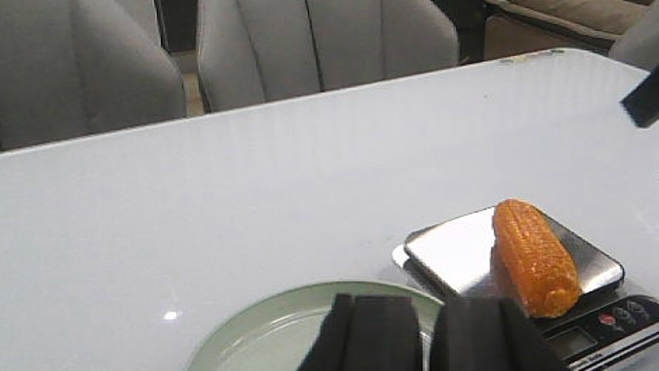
From what you can see, is the corn too wide to fit between fingers opened to 3 cm?
=> Yes.
Which is it in the photo: is the scale at (x=612, y=328) up or down from the corn?
=> down
Say right or left: which way should the scale at (x=612, y=328) move to be centred horizontally in this photo?
=> left
Assuming the camera doesn't move, which way should the corn be pushed sideways so it sits in the horizontal centre of the image?
=> left
